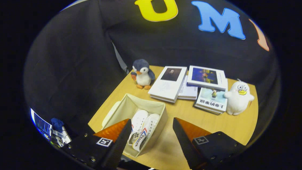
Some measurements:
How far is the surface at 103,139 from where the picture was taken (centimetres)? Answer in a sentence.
From where the picture was taken, the surface at 103,139 is about 6.6 centimetres away.
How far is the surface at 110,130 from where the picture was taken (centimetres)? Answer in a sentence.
From where the picture was taken, the surface at 110,130 is about 9.4 centimetres away.
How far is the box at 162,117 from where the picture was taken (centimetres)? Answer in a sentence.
From where the picture was taken, the box at 162,117 is about 31.8 centimetres away.
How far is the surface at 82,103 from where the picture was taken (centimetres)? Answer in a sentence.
From where the picture was taken, the surface at 82,103 is about 73.6 centimetres away.
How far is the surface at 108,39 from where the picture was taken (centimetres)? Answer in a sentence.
From where the picture was taken, the surface at 108,39 is about 83.1 centimetres away.
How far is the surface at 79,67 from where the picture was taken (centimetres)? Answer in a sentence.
From where the picture was taken, the surface at 79,67 is about 64.6 centimetres away.
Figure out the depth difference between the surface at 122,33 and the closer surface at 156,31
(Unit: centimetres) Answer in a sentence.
Along the depth axis, the surface at 122,33 lies beyond the surface at 156,31 by 16.2 centimetres.
